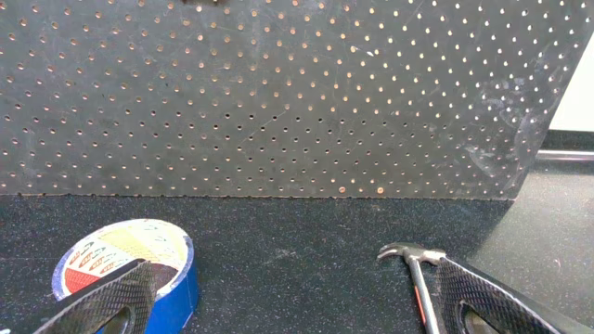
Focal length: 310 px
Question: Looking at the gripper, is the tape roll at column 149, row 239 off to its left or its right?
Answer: left

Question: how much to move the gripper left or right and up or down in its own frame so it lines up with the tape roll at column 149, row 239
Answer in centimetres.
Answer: left 12.6 cm / down 10.0 cm

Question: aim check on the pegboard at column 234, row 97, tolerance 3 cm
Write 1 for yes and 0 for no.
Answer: 0

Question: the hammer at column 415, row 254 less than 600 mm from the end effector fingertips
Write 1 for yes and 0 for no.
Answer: 1

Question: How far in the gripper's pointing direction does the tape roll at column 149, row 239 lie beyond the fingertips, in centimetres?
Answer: 12.3 cm

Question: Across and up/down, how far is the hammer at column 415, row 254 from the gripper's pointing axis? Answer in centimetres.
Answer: right 11.7 cm / down 14.5 cm

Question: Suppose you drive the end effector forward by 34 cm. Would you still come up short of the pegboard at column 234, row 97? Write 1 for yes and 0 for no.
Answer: 0

